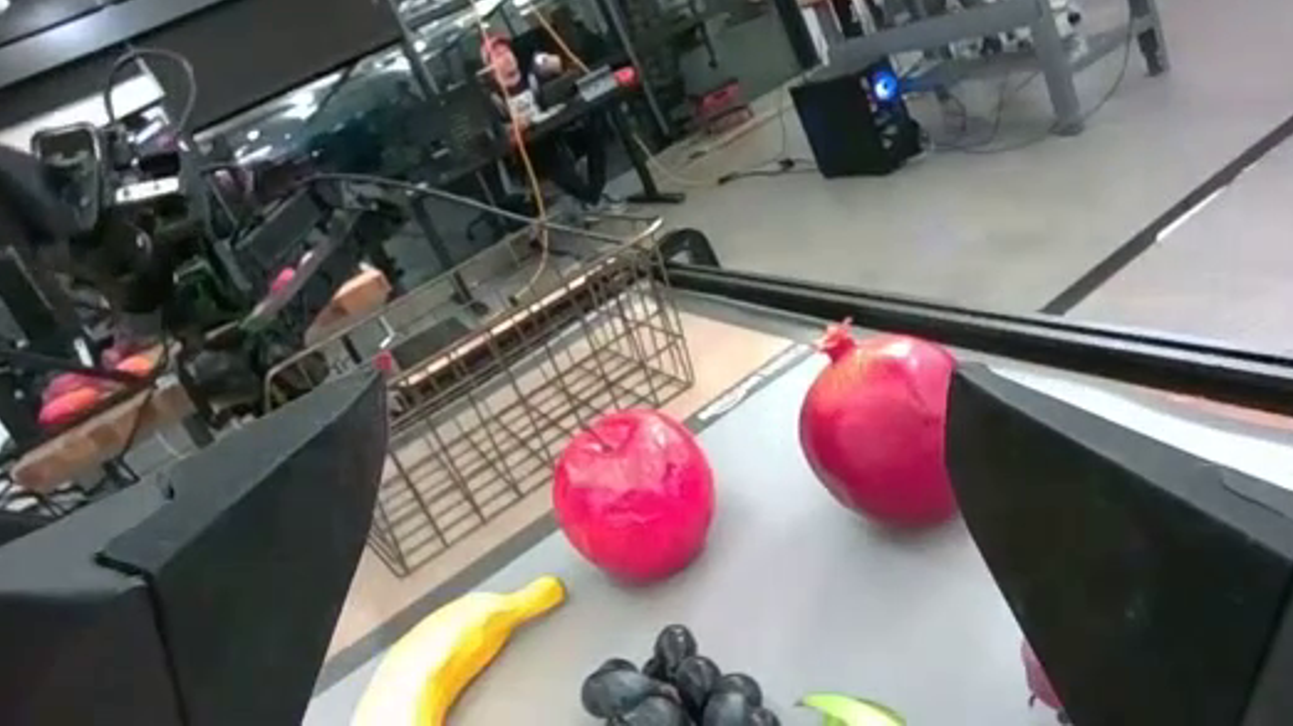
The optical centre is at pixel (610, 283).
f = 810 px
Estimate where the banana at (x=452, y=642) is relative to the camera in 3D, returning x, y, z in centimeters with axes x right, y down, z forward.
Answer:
(-7.2, 17.5, 37.7)
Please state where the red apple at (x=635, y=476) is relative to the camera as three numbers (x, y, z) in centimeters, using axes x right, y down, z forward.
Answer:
(1.5, 9.8, 38.3)
